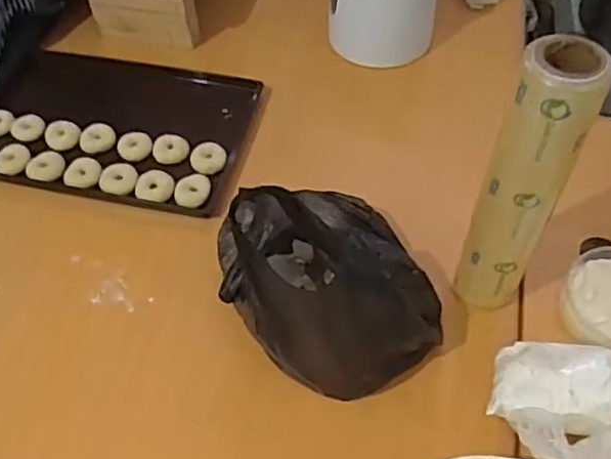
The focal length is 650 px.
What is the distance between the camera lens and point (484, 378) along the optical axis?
0.664 metres

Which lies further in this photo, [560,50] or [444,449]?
[444,449]

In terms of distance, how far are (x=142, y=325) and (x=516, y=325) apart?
402 mm

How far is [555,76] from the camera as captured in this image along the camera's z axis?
1.545 feet

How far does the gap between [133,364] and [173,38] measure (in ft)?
1.748

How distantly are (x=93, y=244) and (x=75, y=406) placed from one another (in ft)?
0.665

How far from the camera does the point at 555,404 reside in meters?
0.588

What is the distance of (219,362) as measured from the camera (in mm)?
665

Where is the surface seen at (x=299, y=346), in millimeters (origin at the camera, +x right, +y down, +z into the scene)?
(-6, 107, 590)

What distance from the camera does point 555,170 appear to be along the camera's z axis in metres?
0.539

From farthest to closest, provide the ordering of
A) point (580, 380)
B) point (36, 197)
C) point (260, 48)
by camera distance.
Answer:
point (260, 48), point (36, 197), point (580, 380)

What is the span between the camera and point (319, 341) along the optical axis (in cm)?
58.7

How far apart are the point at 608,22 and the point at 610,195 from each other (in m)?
1.067

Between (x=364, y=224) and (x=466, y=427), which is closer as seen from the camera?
(x=466, y=427)

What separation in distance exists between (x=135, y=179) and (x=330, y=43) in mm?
361

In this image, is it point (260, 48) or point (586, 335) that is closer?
point (586, 335)

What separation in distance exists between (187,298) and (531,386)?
1.193 feet

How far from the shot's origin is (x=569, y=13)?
2.015m

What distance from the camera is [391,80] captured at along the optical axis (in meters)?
0.928

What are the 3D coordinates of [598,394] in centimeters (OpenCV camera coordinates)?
(26.3, 14.9, 59.3)

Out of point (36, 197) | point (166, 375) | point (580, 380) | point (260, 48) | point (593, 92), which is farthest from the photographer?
point (260, 48)

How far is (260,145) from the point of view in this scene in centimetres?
84.4

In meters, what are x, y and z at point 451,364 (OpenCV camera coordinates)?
(0.150, 0.138, 0.672)
